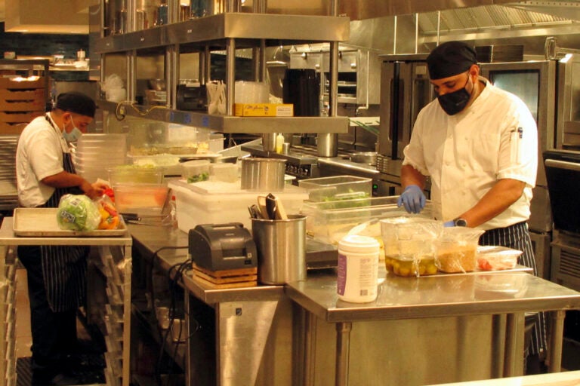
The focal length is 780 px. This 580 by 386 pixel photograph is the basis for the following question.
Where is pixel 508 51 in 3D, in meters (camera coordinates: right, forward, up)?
(1.51, 5.37, 0.98)

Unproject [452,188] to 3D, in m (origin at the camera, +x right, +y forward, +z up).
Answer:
(0.77, 3.68, 0.02)

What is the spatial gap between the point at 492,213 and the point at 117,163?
2957mm

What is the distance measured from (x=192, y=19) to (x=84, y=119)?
1.49 metres

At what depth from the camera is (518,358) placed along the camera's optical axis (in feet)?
9.84

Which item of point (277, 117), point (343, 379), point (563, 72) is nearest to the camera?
point (343, 379)

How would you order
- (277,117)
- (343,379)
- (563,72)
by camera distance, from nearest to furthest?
1. (343,379)
2. (277,117)
3. (563,72)

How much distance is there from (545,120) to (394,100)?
60.6 inches

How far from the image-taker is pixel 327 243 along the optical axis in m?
3.17

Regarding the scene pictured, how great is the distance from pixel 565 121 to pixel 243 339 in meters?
2.99

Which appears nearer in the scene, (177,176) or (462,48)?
(462,48)

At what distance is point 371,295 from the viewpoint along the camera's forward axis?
2553 mm

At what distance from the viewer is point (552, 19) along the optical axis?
6289 mm

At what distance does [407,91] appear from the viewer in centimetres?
606

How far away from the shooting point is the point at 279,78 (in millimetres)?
9391

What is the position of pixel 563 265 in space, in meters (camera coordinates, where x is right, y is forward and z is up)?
(1.70, 4.84, -0.45)

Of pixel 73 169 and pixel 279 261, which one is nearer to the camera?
pixel 279 261

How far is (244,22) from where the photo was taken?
3.26 m

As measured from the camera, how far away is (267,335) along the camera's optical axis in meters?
2.87

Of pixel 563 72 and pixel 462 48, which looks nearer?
pixel 462 48

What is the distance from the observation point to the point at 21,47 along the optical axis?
1528 cm

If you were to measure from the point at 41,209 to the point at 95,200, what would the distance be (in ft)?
2.67

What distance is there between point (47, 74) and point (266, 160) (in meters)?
5.95
